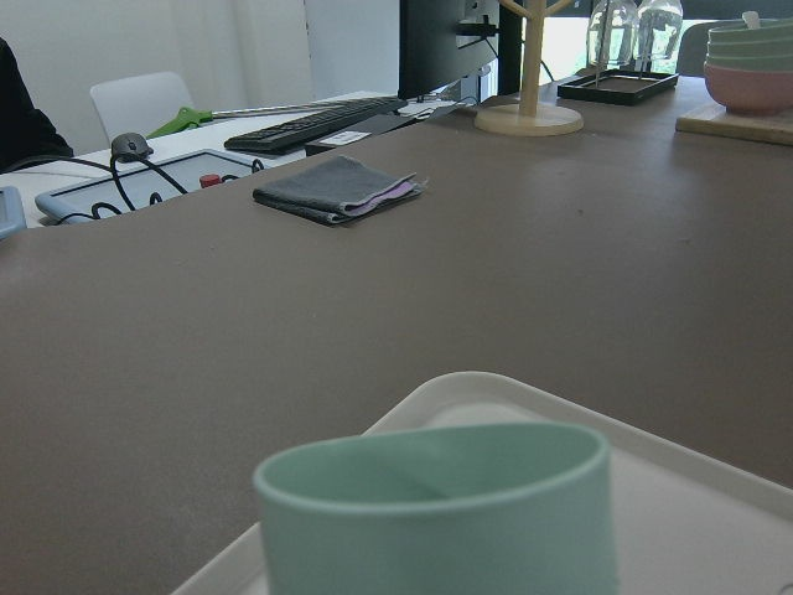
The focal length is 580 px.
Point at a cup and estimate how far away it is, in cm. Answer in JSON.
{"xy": [468, 508], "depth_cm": 14.8}
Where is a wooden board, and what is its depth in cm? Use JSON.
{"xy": [709, 118], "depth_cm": 72.2}
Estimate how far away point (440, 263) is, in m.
0.43
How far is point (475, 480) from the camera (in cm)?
19.3
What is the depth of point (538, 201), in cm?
53.3
